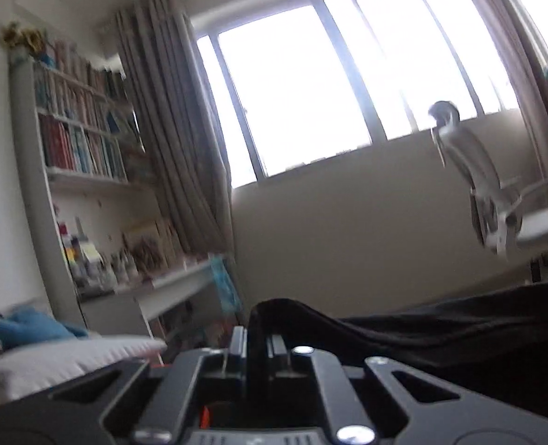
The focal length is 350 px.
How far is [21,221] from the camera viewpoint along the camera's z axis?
102.7 centimetres

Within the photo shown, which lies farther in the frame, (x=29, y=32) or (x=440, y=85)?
(x=440, y=85)

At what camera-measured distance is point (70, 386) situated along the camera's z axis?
0.069 meters

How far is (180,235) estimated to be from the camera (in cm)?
201.0

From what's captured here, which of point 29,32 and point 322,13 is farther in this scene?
point 322,13

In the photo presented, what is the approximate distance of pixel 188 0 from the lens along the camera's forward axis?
2000 mm

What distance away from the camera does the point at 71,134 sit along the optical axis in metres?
1.320

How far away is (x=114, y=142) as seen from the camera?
66.66 inches

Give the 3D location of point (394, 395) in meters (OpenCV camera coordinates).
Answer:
(0.029, 0.040, 0.072)

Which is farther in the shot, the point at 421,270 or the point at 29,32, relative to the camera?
the point at 421,270

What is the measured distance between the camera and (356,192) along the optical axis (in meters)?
2.039

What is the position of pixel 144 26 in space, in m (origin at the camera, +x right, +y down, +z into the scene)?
(-0.822, -1.319, 1.918)

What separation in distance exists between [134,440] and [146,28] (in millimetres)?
2428

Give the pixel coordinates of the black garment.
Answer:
(467, 335)

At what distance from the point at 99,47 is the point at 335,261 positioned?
7.124 ft

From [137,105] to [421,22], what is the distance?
1.992 metres

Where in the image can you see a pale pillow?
[40,367]

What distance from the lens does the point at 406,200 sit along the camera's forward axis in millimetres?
2000

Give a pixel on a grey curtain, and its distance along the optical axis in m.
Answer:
[184, 121], 1.953 m

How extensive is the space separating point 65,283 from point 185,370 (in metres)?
1.222

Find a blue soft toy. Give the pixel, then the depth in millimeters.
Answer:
(30, 328), 448 millimeters
